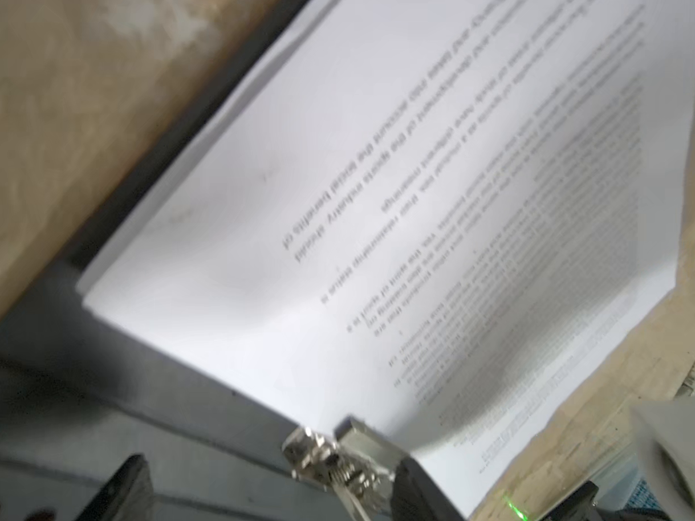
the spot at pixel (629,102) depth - 18.9 cm.
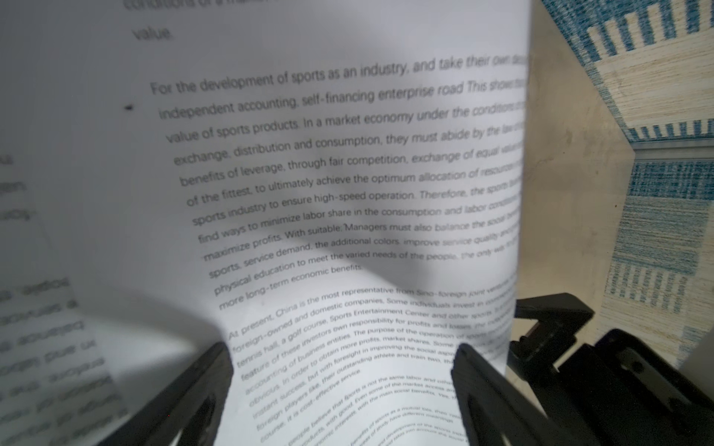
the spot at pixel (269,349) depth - 9.9 cm.
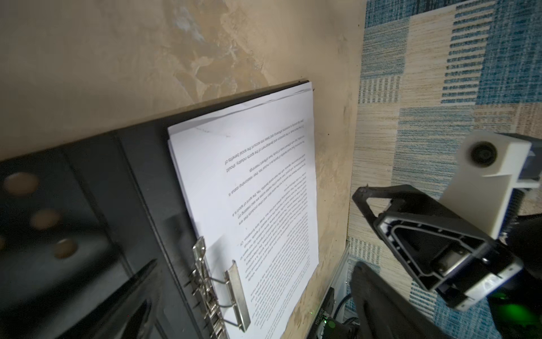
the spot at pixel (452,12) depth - 43.0 cm.
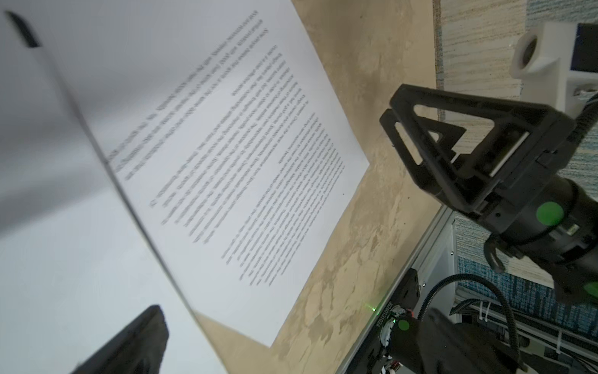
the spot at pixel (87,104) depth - 12.3 cm.
